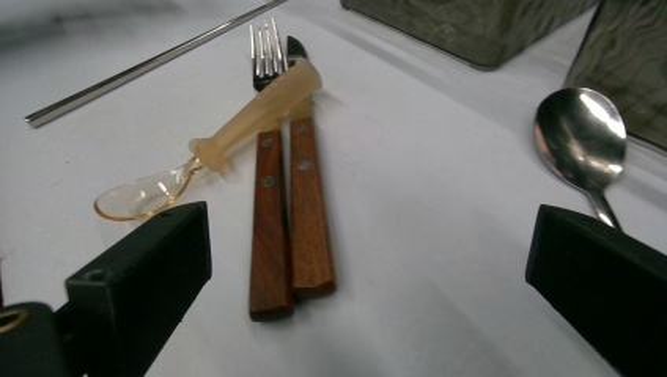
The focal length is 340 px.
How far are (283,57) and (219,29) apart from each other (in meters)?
0.087

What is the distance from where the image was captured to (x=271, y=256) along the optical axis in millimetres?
132

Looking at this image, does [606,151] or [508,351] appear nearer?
[508,351]

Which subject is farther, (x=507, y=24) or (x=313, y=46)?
(x=313, y=46)

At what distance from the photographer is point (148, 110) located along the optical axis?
22.3 cm

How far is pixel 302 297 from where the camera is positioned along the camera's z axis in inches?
5.01

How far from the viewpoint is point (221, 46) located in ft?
0.871

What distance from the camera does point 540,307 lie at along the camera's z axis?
0.383 feet

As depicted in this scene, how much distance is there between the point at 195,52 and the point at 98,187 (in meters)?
0.135

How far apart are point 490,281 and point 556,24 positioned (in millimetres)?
186

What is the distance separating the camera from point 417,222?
5.68 inches

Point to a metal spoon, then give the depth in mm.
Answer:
(582, 134), 147 mm

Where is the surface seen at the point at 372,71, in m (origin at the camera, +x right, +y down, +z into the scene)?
(0.025, -0.074, 0.217)

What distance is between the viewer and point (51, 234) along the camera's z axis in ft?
0.545

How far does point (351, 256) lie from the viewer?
0.138m

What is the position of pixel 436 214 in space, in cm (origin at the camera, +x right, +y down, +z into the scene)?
(4.4, 1.1, 14.6)

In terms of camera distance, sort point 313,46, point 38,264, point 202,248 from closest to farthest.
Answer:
1. point 202,248
2. point 38,264
3. point 313,46

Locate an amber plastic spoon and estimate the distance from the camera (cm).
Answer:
(236, 134), 17.8 cm

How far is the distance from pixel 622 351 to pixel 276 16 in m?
0.301
